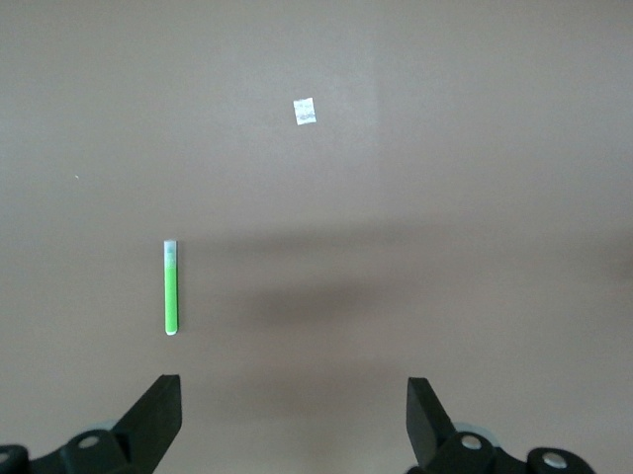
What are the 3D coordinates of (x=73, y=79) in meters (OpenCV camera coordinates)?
(-0.303, -0.199, 0.467)

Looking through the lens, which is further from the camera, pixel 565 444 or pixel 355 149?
pixel 565 444

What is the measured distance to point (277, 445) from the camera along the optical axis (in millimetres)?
573

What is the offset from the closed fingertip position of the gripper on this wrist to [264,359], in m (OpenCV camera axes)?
(-0.068, 0.107, 0.381)

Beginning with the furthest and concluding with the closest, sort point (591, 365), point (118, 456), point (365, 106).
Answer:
point (591, 365) → point (365, 106) → point (118, 456)

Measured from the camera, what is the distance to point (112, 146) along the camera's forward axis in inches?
19.04

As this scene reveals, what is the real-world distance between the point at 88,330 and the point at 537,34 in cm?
70.4

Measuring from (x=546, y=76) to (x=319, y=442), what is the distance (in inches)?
23.28

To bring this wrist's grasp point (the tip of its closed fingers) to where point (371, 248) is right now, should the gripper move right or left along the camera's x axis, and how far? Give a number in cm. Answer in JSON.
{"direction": "right", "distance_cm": 8.0}

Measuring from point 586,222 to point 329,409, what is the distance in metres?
0.442

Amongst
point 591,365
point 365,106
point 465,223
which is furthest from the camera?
point 591,365

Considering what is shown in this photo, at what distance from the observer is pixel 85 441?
10.3cm

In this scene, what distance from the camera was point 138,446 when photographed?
11.7 cm

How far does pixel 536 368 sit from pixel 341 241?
0.345m

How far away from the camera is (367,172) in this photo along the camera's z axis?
1.623 ft

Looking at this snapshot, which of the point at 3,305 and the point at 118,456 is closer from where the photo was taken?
the point at 118,456

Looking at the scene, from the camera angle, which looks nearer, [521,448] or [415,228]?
[415,228]

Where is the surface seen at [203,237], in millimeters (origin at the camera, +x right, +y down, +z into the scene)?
(-154, -5, 509)

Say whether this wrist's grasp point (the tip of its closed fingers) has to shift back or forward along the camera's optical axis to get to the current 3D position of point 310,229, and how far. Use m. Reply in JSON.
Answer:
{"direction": "forward", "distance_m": 0.344}

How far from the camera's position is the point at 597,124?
1.597 feet

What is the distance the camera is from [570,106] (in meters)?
0.482

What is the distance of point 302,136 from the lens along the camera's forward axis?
485mm

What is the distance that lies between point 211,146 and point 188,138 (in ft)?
0.098

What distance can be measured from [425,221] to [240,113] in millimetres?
276

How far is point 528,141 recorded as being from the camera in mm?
490

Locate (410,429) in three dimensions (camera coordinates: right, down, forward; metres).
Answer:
(0.034, 0.070, 0.141)

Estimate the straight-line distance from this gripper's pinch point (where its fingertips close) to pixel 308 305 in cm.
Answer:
36.6
